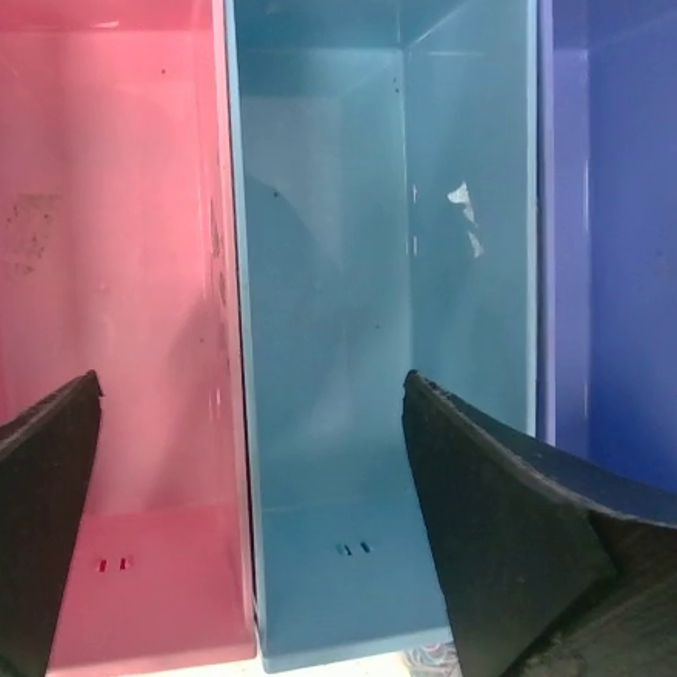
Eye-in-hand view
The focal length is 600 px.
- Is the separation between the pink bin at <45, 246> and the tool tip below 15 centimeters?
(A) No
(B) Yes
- (B) Yes
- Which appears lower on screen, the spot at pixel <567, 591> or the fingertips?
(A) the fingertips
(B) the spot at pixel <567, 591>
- (B) the spot at pixel <567, 591>
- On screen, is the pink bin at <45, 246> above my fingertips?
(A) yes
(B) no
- (A) yes
